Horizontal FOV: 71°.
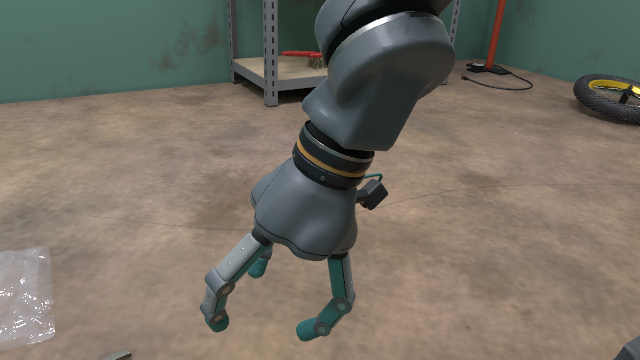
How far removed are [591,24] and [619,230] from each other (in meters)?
1.520

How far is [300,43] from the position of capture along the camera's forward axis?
2.060 meters

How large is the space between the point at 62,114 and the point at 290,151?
815mm

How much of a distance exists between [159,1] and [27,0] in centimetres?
42.6

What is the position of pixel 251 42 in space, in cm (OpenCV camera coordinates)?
(-29.6, -59.4, 194.2)

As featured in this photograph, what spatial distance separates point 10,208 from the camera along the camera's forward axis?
95.9cm

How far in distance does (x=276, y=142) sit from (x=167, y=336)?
0.782 m

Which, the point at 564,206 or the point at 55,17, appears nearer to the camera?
the point at 564,206

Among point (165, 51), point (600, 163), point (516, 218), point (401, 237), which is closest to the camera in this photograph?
point (401, 237)

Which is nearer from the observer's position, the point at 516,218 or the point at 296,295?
the point at 296,295

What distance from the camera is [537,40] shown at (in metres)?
2.337

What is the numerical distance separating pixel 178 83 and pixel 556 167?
1.431 metres

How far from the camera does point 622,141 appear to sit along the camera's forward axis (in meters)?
1.485

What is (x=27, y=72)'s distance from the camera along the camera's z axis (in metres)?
1.579

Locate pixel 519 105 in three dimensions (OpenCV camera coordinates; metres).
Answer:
(0.807, -0.302, 1.818)

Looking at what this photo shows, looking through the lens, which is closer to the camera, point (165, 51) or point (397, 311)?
point (397, 311)

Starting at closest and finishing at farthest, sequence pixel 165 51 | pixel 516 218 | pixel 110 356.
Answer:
pixel 110 356 < pixel 516 218 < pixel 165 51

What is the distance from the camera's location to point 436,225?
96.6cm

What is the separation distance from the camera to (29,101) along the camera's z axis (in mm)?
1614

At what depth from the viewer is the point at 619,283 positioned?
2.665 feet

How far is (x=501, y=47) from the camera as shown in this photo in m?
2.532

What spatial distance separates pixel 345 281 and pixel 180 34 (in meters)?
1.658

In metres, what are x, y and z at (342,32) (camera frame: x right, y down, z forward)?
(0.014, -0.094, 0.285)
